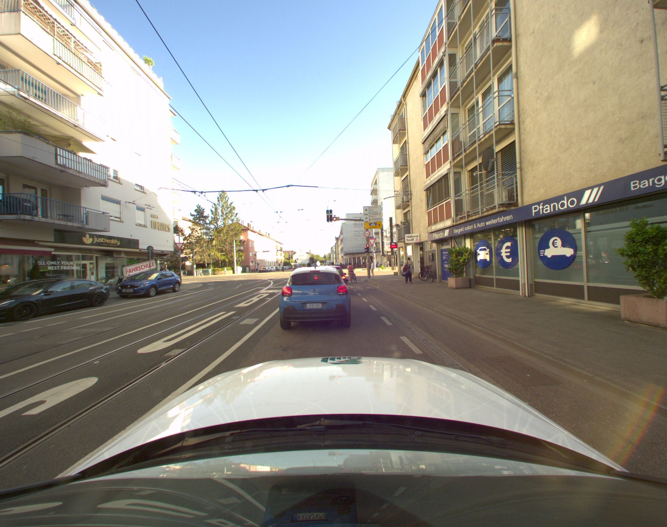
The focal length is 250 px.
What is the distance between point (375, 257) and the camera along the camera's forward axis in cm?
5835

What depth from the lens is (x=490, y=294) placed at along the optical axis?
8982 mm

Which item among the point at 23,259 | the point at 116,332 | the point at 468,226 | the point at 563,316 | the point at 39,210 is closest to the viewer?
the point at 563,316

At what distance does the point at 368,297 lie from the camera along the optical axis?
1156 cm

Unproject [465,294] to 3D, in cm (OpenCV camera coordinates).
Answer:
(471, 120, 926)

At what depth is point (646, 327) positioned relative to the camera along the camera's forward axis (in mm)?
4422

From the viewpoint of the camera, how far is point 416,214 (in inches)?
710

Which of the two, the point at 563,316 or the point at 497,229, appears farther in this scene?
the point at 497,229

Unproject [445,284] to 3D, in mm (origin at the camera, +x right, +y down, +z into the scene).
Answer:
(5672, 1184, 13208)

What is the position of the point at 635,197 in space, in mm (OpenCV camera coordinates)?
(6191, -1327, 5187)

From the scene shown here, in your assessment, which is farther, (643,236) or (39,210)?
(39,210)

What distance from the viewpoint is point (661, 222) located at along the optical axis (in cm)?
490

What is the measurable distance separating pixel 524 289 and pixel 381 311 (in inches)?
189

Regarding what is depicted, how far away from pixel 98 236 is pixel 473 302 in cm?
2185

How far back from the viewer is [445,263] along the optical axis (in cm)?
1403

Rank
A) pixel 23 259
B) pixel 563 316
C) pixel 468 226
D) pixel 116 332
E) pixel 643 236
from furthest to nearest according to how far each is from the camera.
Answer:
pixel 23 259, pixel 468 226, pixel 116 332, pixel 563 316, pixel 643 236

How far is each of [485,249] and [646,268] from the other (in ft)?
19.7

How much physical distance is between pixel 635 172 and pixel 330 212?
64.3 ft

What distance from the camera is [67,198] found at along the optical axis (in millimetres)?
15217

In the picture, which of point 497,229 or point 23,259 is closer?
point 497,229

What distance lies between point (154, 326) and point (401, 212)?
62.3 feet

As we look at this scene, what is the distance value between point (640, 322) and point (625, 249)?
1.35 metres

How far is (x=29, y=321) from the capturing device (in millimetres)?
8922
